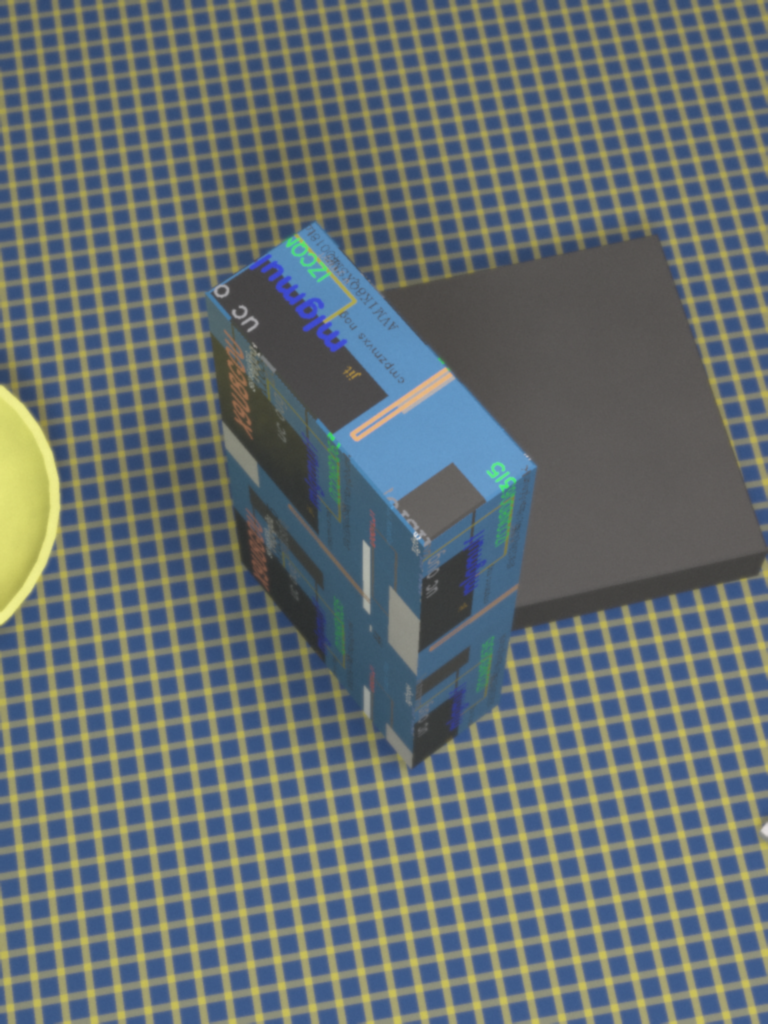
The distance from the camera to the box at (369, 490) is 21.2 inches.
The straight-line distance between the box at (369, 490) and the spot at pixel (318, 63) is 12.1 inches.
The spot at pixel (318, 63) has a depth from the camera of 31.5 inches.
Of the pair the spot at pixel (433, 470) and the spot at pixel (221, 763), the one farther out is the spot at pixel (221, 763).
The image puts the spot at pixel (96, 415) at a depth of 29.0 inches.
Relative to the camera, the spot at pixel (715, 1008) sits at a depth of 25.7 inches.
